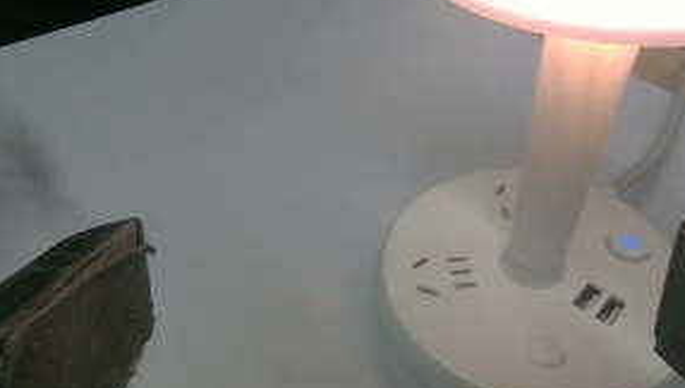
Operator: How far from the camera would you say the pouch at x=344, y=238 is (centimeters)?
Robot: I can't find the pouch in this picture.
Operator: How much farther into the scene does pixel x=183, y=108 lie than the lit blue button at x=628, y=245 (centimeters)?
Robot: 14.7 cm
